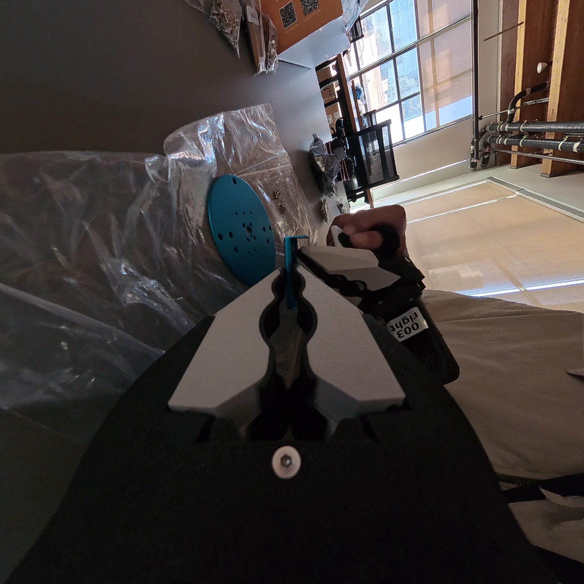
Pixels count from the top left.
- the flat round teal metal disc @ column 241, row 228 z-depth (centimeters): 17
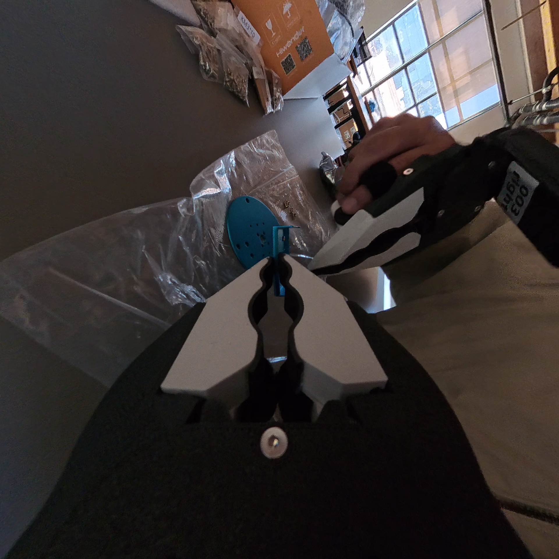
- the blue bracket @ column 277, row 243 z-depth (centimeters): 14
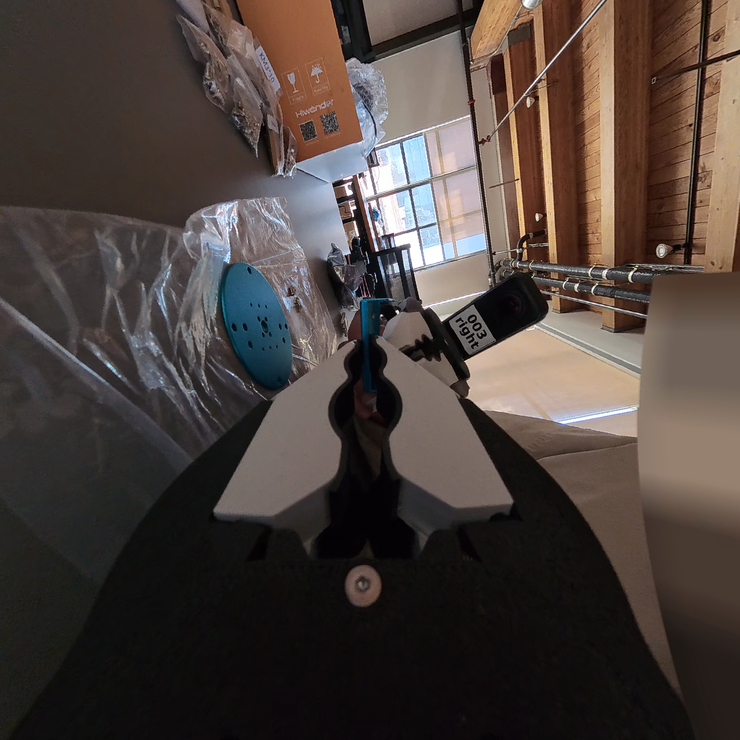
- the teal round plate @ column 256, row 326 z-depth (centimeters): 19
